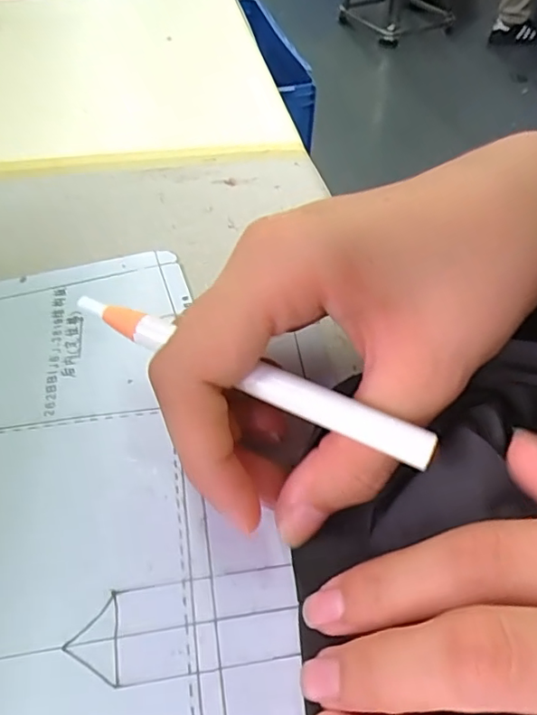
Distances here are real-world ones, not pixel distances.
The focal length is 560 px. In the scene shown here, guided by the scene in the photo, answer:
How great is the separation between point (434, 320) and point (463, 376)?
17 mm

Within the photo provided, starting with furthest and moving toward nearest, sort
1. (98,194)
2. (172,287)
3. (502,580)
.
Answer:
(98,194), (172,287), (502,580)

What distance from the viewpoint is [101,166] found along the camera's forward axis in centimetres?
27.8

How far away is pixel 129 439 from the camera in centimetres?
17.9

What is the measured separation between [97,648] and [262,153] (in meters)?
0.241

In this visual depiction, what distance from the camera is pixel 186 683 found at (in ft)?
0.449

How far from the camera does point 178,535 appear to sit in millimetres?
160

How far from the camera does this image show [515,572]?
114mm

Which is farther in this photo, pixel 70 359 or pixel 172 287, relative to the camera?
pixel 172 287

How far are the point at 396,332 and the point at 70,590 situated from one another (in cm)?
11.1

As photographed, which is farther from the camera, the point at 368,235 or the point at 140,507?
the point at 140,507

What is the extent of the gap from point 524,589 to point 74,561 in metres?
0.115

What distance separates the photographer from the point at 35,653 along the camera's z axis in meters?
0.141

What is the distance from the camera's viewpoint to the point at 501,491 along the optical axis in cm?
14.0

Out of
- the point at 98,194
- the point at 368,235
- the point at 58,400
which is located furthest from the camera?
the point at 98,194

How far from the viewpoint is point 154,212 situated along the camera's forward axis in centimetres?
25.8

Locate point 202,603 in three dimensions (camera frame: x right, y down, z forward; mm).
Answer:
(-18, 66, 149)

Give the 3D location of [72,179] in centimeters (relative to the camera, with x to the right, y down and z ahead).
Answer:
(-9.5, -8.7, 27.1)

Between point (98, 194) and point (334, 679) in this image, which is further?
point (98, 194)

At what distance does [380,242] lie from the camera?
5.39 inches

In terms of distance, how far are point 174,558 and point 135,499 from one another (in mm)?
22

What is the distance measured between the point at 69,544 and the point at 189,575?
36 mm

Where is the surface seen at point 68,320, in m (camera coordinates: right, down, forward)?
(-0.076, -0.014, 0.213)
